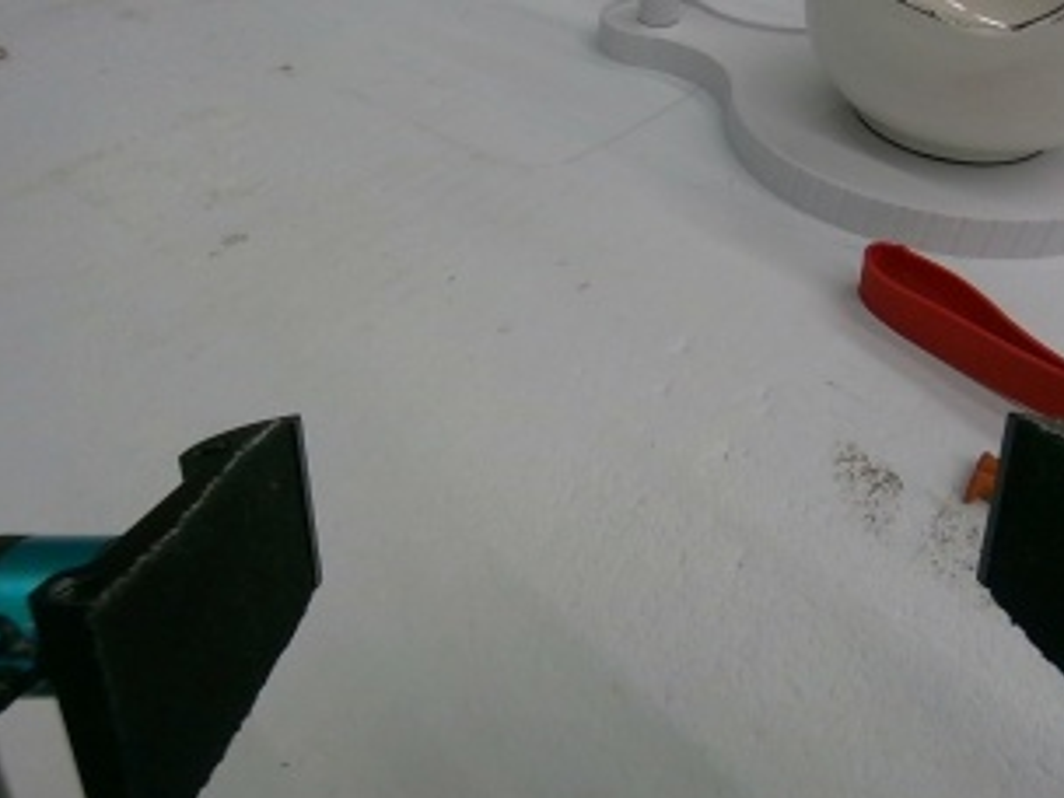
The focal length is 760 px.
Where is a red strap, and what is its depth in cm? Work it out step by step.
Position in the image: (995, 344)
Opposite edges: (1008, 397), (1042, 340)
Apparent span = √((1042 - 1008)² + (397 - 340)²) = 66 px
Physical span ≈ 1.8 cm
Distance from the camera = focal length × physical span / apparent span = 760 × 1.8 / 66 = 20.7 cm
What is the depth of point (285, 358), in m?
0.226
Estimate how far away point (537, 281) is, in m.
0.251
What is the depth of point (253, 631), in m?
0.082
